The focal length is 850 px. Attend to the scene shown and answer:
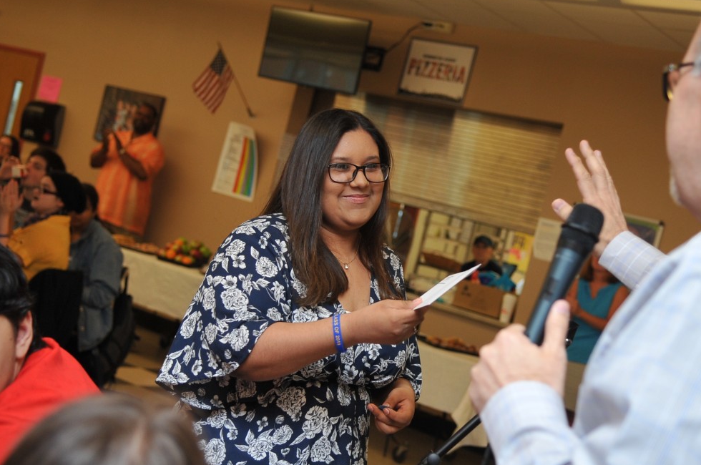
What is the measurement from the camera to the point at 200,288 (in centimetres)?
196

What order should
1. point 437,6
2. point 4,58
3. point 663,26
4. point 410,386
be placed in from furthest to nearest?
point 4,58 > point 437,6 > point 663,26 > point 410,386

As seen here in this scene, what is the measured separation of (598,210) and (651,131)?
18.9 feet

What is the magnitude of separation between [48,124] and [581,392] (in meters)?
9.46

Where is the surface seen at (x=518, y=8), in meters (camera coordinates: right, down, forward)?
(1.24, -1.65, 6.24)

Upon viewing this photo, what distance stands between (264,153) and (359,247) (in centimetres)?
615

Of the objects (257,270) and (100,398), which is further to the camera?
(257,270)

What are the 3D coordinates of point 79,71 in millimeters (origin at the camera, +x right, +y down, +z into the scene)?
(-3077, -1827, 9806)

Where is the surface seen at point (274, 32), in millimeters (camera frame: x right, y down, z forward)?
(-694, -1824, 7802)

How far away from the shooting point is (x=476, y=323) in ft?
23.0

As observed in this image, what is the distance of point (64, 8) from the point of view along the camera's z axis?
33.2 feet

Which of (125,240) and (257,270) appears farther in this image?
(125,240)

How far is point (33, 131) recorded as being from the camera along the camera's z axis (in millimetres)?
9604

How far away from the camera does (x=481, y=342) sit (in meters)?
7.01

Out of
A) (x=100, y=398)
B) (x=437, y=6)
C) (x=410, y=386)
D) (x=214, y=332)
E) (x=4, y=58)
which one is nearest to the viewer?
(x=100, y=398)

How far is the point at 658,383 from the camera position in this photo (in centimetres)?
79

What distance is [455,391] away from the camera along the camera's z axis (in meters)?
5.44

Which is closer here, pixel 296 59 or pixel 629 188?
pixel 629 188

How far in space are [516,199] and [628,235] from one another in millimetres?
5629

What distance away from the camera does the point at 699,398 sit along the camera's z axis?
77 centimetres

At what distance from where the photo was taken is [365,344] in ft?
6.58

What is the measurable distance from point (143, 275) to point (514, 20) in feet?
11.7

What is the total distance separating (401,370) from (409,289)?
532cm
